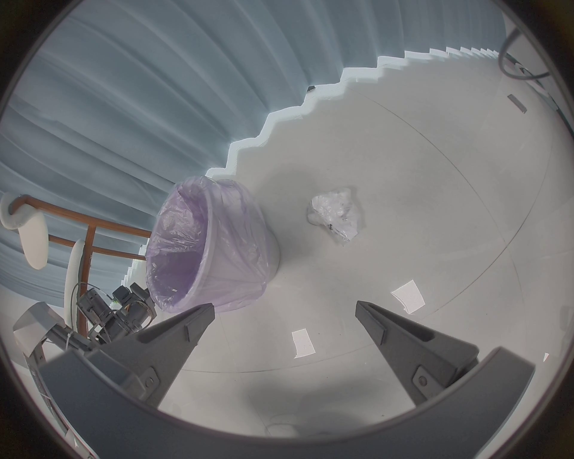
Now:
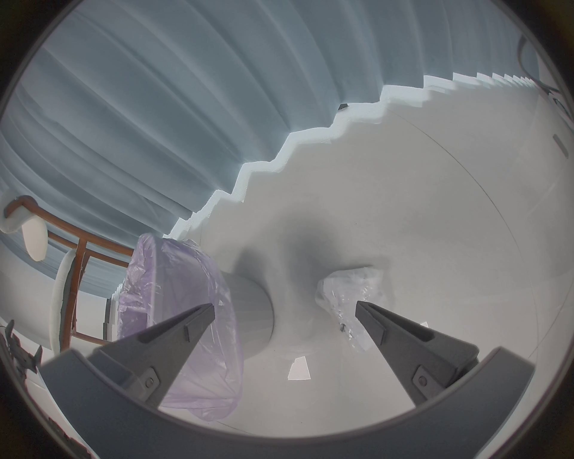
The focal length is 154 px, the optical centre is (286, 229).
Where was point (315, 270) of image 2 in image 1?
[304, 205]
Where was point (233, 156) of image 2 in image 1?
[222, 137]
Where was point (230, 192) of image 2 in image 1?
[223, 166]
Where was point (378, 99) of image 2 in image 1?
[339, 80]
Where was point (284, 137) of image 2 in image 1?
[265, 117]
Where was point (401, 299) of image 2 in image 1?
[369, 210]
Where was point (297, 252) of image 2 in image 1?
[288, 196]
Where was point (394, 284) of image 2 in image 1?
[362, 202]
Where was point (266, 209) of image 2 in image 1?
[258, 173]
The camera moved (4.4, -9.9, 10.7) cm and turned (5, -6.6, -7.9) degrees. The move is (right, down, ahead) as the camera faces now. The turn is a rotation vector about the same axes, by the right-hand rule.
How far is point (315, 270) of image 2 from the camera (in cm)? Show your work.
Same point in image 1: (304, 205)
Lens distortion: small
Without the rotation = (304, 205) rotated by (-5, 6.6, 7.9) degrees = (324, 222)
Parallax in y = 222 - 270 = -48 px
Pixels from centre = 222 - 229 = -7 px
Depth = (focal length * move down - pixels from centre * move ahead) / parallax = (154 * (-9.9) - (-7) * 10.7) / (-48) = (-1524.6 - (-74.9)) / (-48) = -1449.7 / (-48) = 30.2 cm
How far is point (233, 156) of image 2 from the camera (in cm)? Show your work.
Same point in image 1: (222, 137)
Lens distortion: too large to triangulate
Estimated depth ≈ 51.2 cm
